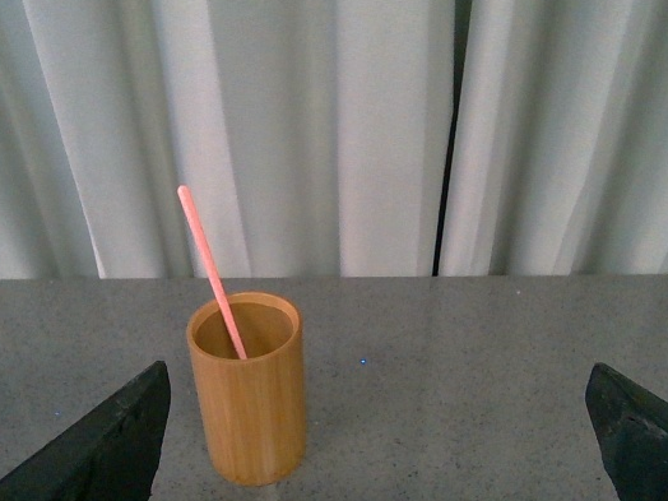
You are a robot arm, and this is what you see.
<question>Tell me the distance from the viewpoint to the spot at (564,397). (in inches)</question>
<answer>18.4 in, roughly.</answer>
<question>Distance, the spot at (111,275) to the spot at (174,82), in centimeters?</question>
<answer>27.0 cm</answer>
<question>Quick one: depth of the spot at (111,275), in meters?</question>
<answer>Depth: 0.657 m.</answer>
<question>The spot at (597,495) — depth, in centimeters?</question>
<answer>About 37.8 cm.</answer>
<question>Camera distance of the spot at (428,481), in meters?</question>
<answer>0.390 m from the camera.</answer>
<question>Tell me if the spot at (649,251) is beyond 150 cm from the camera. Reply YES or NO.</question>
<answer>NO</answer>
